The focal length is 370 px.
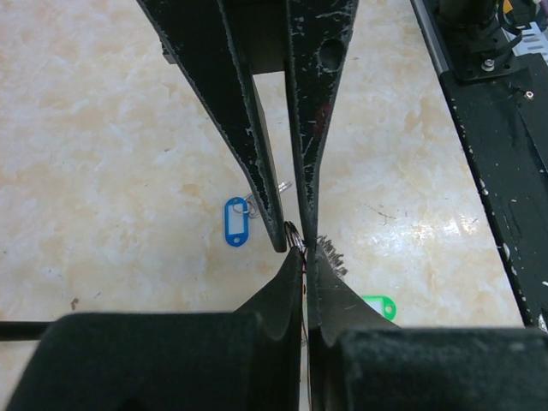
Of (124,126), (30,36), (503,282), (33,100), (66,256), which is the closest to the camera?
(503,282)

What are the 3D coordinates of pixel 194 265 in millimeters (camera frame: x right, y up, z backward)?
(-71, -55, -345)

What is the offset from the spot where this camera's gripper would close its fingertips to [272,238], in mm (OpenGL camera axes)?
(-14, 6, 0)

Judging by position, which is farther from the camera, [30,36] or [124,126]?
[30,36]

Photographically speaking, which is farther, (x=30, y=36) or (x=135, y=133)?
(x=30, y=36)

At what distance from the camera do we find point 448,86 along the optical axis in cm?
38.7

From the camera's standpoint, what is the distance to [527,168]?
0.333 meters

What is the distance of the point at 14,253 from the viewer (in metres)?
0.378

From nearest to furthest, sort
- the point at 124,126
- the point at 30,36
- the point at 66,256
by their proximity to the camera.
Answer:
the point at 66,256 → the point at 124,126 → the point at 30,36

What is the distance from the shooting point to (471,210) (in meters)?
0.328

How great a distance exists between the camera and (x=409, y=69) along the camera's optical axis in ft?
1.332

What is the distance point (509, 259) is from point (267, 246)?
0.213m

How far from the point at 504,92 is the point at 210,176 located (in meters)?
0.322

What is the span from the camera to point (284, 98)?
0.414 metres

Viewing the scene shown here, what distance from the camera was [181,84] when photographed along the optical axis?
0.442 meters

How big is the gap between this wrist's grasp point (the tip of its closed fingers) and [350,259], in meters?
0.188

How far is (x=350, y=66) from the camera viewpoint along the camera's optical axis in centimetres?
41.9

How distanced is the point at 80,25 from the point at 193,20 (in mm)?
517

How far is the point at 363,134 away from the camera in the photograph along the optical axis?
37.9 centimetres

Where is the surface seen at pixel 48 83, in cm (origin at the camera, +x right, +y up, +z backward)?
(-27.3, 14.8, -47.2)

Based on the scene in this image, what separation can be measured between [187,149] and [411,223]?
241mm

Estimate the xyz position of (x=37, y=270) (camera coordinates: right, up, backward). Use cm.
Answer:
(-22.1, -6.1, -36.6)

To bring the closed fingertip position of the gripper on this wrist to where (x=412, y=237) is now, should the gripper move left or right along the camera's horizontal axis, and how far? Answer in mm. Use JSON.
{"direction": "right", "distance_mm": 112}

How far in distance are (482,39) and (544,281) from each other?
0.873 feet

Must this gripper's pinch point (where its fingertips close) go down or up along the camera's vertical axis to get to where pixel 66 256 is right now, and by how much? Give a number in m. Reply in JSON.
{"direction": "down", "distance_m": 0.029}

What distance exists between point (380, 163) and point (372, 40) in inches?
6.71

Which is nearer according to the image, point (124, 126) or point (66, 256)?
point (66, 256)
